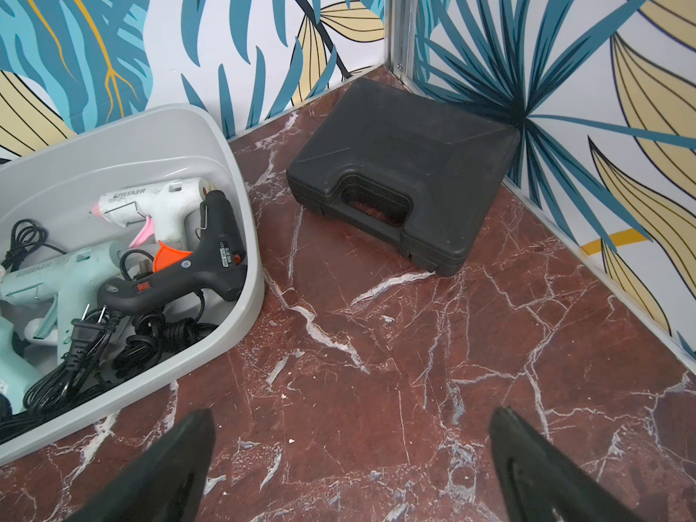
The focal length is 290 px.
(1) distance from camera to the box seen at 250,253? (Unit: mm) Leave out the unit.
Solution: 285
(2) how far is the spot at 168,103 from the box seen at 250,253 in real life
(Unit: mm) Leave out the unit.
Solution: 299
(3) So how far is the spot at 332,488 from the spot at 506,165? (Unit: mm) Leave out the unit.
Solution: 365
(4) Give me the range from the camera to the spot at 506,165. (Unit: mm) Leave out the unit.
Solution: 334
